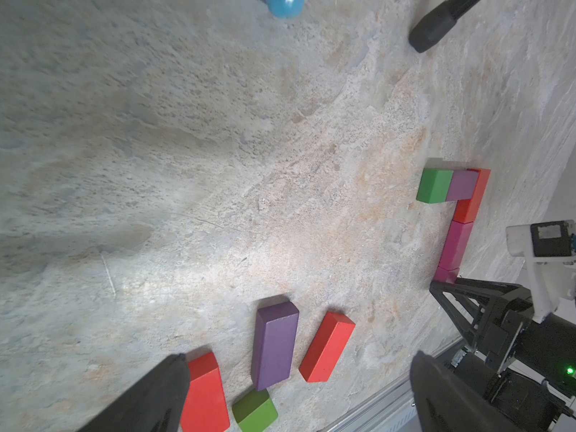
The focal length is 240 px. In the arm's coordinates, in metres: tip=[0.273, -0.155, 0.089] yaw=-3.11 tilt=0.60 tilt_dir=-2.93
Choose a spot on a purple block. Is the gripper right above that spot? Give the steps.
Purple block: pixel (461, 186)
Spot straight below the gripper: (233, 272)
Error right in the picture ≈ 0.243 m
Error up in the picture ≈ 0.026 m
Picture right, in the arm's axes = (cos(yaw), sin(yaw)) = (cos(-3.11), sin(-3.11)) = (-1.000, -0.032)
Picture up, in the arm's axes = (-sin(yaw), cos(yaw)) = (0.032, -1.000)
Move = error right × picture right + error up × picture up = 0.243 × (-1.000, -0.032) + 0.026 × (0.032, -1.000) = (-0.242, -0.034) m
New position = tip + move = (0.273, -0.155) + (-0.242, -0.034) = (0.031, -0.189) m
Distance to move = √((-0.242)² + (-0.034)²) = 0.244 m
Lined up (within 0.02 m)? 0.244 ≥ 0.02, so no
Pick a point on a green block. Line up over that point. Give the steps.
Green block: pixel (433, 186)
Spot straight below the gripper: (233, 272)
Error right in the picture ≈ 0.190 m
Error up in the picture ≈ 0.033 m
Picture right, in the arm's axes = (cos(yaw), sin(yaw)) = (cos(-3.11), sin(-3.11)) = (-1.000, -0.032)
Picture up, in the arm's axes = (-sin(yaw), cos(yaw)) = (0.032, -1.000)
Move = error right × picture right + error up × picture up = 0.190 × (-1.000, -0.032) + 0.033 × (0.032, -1.000) = (-0.189, -0.039) m
New position = tip + move = (0.273, -0.155) + (-0.189, -0.039) = (0.084, -0.194) m
Distance to move = √((-0.189)² + (-0.039)²) = 0.193 m
Lined up before moving (within 0.02 m)? 0.193 ≥ 0.02, so no
